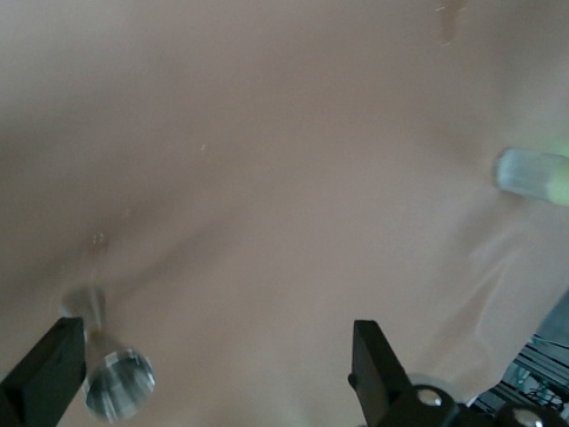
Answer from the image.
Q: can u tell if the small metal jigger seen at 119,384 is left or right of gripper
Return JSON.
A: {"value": "left"}
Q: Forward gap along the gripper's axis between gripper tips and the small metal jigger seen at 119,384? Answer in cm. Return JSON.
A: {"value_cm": 14.1}
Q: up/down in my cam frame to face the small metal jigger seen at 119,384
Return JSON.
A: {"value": "down"}
